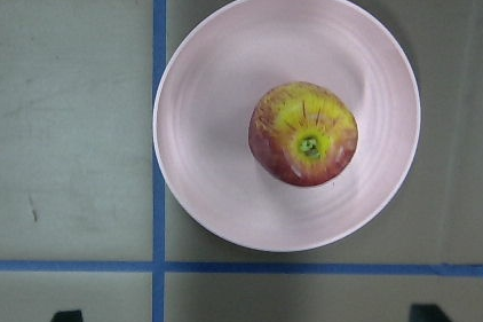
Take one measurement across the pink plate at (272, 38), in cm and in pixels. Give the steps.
True size ≈ 19.6 cm
Opposite edges: (153, 119), (419, 119)
Size in pixels = 419 - 153 = 266 px
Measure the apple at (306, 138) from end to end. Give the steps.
True size ≈ 7.3 cm
Opposite edges: (264, 95), (340, 172)
Size in pixels = √((340 - 264)² + (172 - 95)²) = 108 px
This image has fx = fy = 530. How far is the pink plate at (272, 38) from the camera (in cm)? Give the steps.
Distance from the camera = focal length × true size / size in pixels = 530 × 19.6 / 266 = 39.1 cm
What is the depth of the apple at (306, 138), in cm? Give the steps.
Distance from the camera = focal length × true size / size in pixels = 530 × 7.3 / 108 = 35.8 cm
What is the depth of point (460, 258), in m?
0.45
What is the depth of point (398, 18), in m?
0.40
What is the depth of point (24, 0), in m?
0.39
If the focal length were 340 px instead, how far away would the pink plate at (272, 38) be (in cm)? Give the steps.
Distance from the camera = focal length × true size / size in pixels = 340 × 19.6 / 266 = 25.1 cm
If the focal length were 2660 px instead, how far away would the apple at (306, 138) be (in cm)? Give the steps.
Distance from the camera = focal length × true size / size in pixels = 2660 × 7.3 / 108 = 179.8 cm
